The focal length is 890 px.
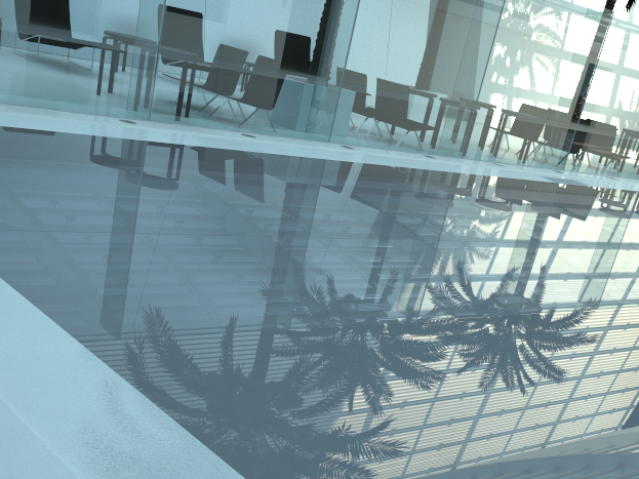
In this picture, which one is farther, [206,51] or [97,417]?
[206,51]

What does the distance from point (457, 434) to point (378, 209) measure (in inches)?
201

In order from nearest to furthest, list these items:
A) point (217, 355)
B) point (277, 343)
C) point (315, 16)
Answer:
point (217, 355), point (277, 343), point (315, 16)

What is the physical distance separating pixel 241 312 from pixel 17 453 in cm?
215

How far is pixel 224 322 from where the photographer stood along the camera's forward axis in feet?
15.1

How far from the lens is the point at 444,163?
13.6 meters

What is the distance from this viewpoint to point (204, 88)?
36.7 ft

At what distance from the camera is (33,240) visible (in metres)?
5.29

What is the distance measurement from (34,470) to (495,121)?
42.6 ft

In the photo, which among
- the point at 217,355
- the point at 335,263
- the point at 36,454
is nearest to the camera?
the point at 36,454

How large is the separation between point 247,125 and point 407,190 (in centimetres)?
247

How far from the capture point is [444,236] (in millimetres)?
8243

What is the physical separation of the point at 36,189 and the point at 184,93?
15.4 feet

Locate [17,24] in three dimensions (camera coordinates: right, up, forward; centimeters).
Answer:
(-303, 211, 956)

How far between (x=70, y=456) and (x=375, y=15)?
34.4ft

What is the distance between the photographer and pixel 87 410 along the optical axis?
3.25 m

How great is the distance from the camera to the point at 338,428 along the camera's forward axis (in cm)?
362

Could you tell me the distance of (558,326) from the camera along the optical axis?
19.7ft

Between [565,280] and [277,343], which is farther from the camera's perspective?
[565,280]

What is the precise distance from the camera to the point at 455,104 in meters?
14.2

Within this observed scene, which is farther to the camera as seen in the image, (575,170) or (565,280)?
(575,170)

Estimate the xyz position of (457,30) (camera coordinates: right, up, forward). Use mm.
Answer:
(1985, 2928, 13699)

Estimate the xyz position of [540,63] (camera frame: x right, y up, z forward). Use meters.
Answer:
(3.52, 2.74, 15.15)
